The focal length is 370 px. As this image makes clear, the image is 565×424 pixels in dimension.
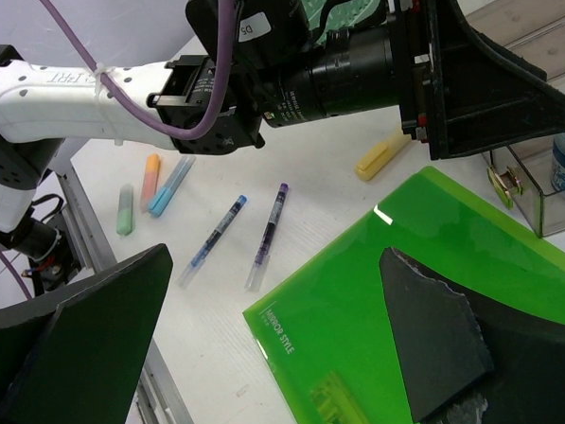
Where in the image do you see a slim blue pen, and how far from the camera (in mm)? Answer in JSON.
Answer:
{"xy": [217, 235], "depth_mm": 483}

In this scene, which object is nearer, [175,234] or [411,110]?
[411,110]

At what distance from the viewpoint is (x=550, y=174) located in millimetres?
317

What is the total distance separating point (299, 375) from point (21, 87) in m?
0.352

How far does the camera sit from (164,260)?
14.6 cm

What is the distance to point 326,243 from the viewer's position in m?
0.395

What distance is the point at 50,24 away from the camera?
79.6 centimetres

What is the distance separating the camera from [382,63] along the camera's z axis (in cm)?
24.2

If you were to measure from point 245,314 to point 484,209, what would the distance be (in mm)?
253

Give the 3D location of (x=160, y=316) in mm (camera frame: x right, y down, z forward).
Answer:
(-151, 129, 458)

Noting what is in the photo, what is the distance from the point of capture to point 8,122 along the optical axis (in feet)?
1.132

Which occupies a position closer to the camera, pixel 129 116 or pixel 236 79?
pixel 236 79

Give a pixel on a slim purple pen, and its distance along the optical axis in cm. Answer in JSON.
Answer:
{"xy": [269, 231], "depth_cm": 43.8}

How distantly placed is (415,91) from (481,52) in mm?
43

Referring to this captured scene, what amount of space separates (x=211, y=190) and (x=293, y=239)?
0.603 feet

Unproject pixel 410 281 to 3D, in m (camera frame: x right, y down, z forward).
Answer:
(0.040, 0.022, 0.115)

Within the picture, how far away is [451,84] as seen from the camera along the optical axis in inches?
8.33

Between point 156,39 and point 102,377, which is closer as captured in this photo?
point 102,377

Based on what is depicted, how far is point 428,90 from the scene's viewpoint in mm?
207
